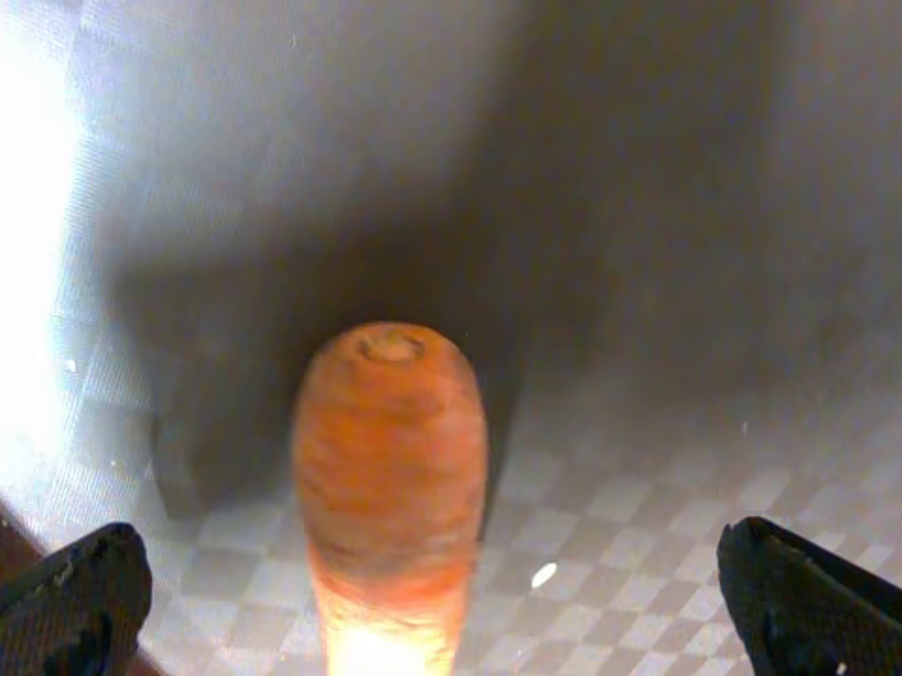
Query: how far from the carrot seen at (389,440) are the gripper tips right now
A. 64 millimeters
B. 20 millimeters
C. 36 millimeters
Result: B
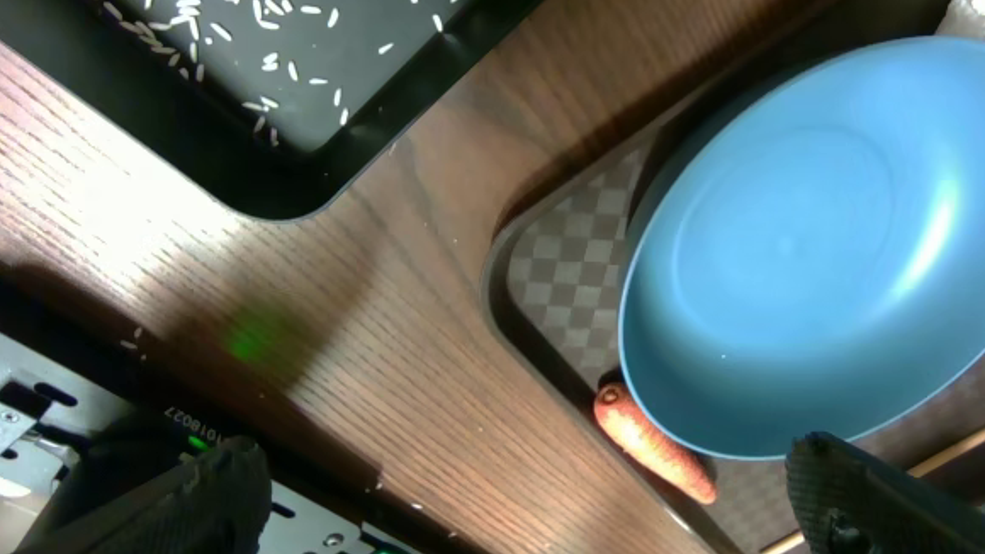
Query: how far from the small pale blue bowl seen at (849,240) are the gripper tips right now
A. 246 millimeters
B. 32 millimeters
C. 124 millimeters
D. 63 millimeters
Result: A
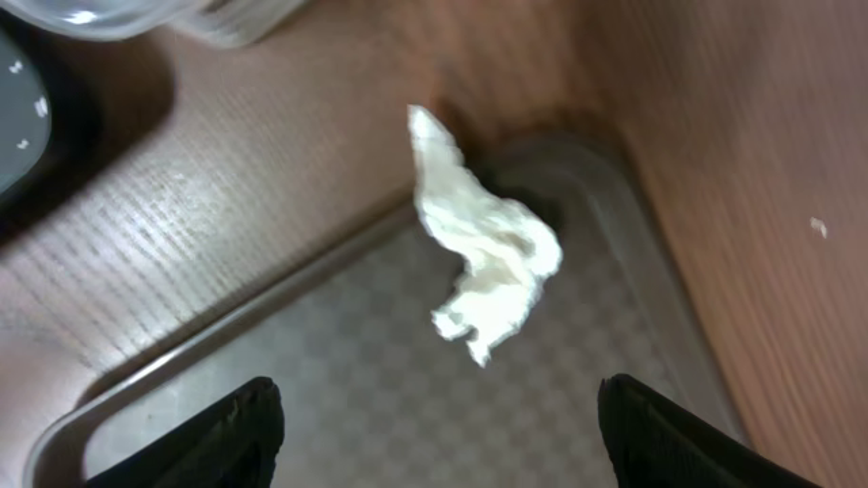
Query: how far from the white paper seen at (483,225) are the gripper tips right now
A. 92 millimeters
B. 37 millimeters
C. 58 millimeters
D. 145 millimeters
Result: A
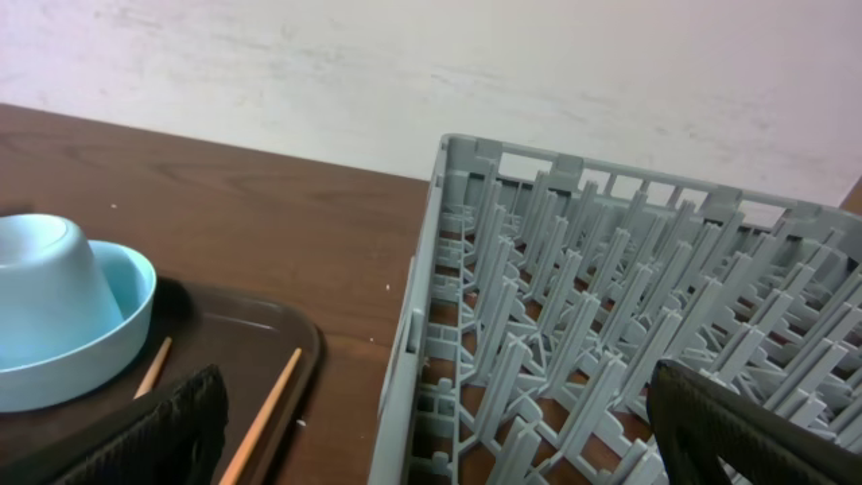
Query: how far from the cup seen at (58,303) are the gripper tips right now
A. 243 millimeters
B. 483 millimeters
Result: A
